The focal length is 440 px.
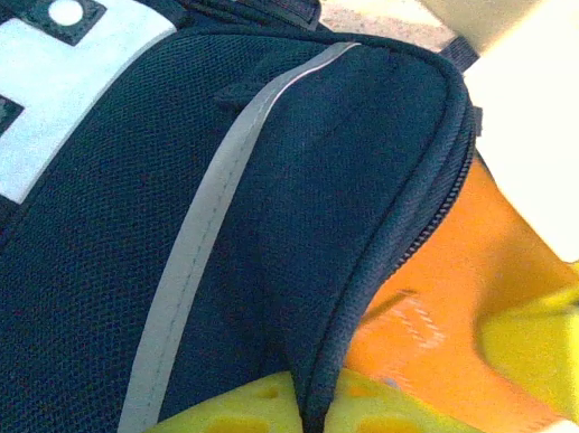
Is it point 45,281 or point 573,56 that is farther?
point 573,56

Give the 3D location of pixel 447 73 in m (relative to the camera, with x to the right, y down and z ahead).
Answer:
(0.037, -0.034, 0.103)

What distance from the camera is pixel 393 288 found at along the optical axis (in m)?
0.147

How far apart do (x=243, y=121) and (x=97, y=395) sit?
0.304 ft

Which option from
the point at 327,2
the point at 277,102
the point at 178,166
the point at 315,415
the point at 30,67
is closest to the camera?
the point at 315,415

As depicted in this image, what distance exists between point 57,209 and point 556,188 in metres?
0.350

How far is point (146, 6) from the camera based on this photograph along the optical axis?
19.4 centimetres

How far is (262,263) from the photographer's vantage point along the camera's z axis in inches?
4.17

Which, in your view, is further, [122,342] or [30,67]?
[30,67]

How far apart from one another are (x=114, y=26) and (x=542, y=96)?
33.6cm

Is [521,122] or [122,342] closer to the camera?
[122,342]

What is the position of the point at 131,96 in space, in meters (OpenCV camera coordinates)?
(-0.059, -0.044, 0.166)

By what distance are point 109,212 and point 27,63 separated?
84 millimetres

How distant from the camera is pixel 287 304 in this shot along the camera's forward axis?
0.091 metres

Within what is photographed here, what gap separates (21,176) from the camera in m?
0.166

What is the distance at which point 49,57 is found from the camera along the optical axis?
0.183 metres

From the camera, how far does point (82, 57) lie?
0.602 feet

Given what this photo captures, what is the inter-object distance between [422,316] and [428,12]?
0.993 ft

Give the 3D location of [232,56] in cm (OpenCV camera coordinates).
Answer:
(-2.1, -5.9, 16.4)

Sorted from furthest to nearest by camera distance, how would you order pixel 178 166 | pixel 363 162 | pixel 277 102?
pixel 178 166 > pixel 277 102 > pixel 363 162

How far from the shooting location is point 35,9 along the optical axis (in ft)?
0.619

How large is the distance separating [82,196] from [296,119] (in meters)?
0.082

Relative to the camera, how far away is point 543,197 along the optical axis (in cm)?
33.7
